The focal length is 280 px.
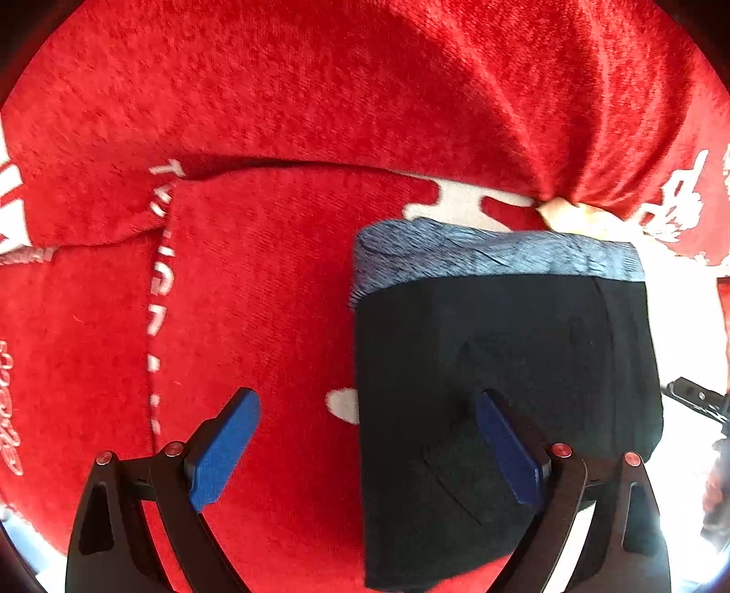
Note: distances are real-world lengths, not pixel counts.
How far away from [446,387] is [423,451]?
2.7 cm

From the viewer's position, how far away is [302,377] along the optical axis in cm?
17.3

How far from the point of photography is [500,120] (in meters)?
0.13

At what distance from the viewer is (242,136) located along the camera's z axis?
0.486ft

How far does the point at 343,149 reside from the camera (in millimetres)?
171

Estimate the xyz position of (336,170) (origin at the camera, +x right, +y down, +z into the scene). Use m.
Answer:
(-0.023, -0.104, 0.191)

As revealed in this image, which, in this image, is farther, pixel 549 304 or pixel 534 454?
pixel 549 304

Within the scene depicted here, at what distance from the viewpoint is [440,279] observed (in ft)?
0.40

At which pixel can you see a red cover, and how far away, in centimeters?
[255, 282], 18.6 centimeters

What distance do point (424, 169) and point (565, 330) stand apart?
15.1 cm

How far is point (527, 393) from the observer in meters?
0.10

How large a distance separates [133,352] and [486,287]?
257 millimetres

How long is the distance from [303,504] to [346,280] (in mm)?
157

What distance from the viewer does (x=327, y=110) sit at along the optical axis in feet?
0.46

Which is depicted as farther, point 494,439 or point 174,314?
point 174,314

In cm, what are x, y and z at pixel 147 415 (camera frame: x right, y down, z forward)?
(-17.6, 8.5, 16.3)

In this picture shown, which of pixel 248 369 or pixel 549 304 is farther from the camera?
pixel 248 369

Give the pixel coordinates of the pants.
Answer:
(502,356)

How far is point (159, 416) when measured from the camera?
0.17m
